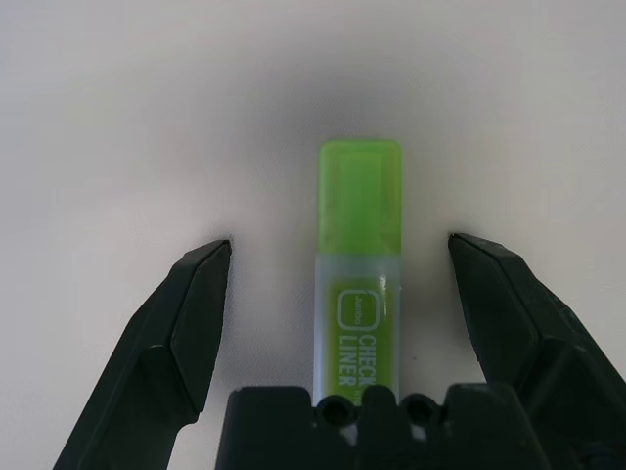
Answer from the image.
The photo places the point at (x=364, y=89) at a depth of 12.0 cm.
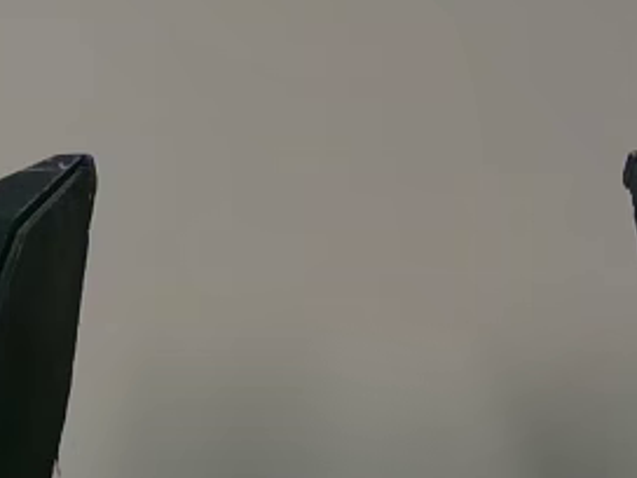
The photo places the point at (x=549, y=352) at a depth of 21.6 cm.
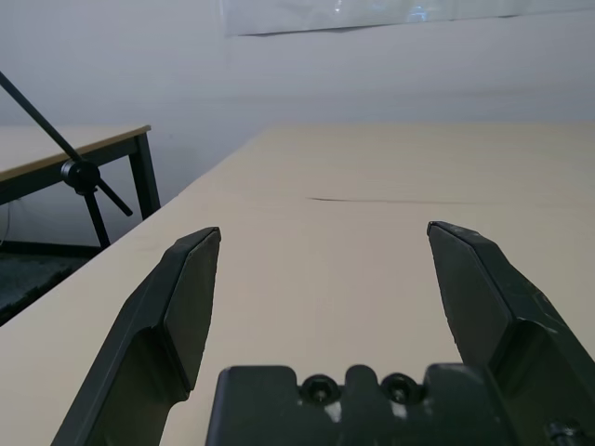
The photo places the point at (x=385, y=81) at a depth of 102.2 cm.
